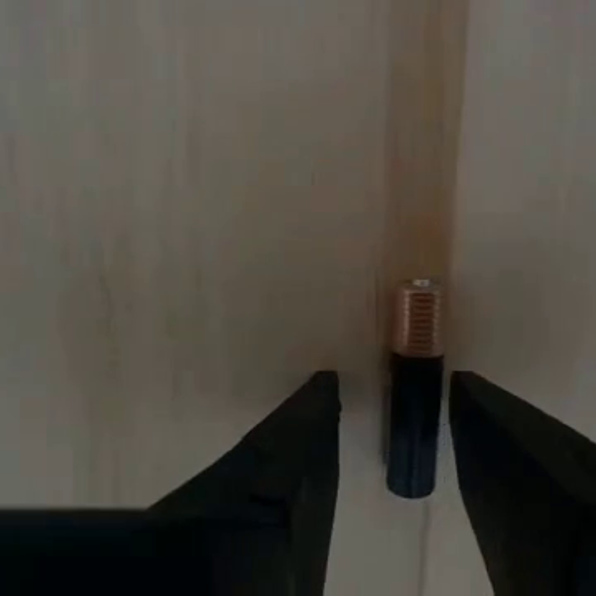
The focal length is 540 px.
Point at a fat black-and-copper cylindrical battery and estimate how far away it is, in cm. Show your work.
Pixel: (416, 358)
Edge pixels: (413, 497), (418, 280)
Apparent size = √((418 − 413)² + (497 − 280)²) = 217 px
Actual size ≈ 4.5 cm
Distance from the camera = focal length × actual size ÷ apparent size = 540 × 4.5 ÷ 217 = 11.2 cm
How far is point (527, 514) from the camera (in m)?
0.071
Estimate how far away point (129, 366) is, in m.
0.101
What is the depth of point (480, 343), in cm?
10.8
